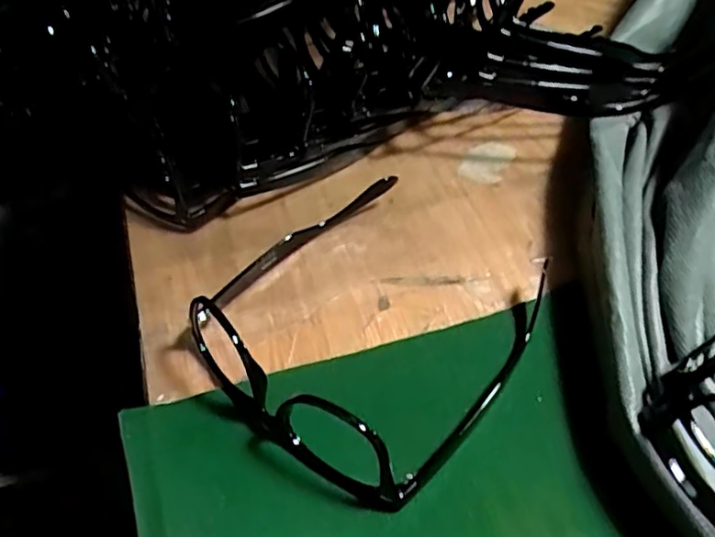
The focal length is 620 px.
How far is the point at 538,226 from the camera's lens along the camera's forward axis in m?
0.383

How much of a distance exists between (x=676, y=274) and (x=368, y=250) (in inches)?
6.49

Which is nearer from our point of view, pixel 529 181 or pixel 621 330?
pixel 621 330

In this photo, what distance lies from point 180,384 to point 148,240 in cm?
10.5

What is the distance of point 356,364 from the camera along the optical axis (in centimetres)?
33.5

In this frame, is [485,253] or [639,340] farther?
[485,253]

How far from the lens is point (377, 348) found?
33.6 cm

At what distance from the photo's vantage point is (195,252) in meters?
0.386

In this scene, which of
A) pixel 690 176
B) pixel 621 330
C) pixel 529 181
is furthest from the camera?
pixel 529 181

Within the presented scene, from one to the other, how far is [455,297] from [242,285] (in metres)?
0.122

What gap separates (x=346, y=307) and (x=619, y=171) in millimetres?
170

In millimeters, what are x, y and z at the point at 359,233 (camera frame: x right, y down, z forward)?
(1, -21, 384)

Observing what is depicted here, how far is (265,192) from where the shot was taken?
39.3cm

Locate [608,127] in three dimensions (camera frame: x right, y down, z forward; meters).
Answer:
(0.149, -0.084, 0.377)

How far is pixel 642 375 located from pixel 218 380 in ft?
0.676

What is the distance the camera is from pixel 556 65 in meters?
0.419

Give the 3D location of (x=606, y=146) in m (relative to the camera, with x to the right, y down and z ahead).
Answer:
(0.142, -0.070, 0.363)

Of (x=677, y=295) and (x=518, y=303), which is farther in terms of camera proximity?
(x=518, y=303)

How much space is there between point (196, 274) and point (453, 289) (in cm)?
15.3

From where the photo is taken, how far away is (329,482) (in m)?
0.288

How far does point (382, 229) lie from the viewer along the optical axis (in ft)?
1.266

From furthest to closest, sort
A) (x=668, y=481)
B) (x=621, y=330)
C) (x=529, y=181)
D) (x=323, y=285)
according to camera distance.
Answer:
(x=529, y=181) → (x=323, y=285) → (x=621, y=330) → (x=668, y=481)

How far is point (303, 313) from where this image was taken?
350 mm
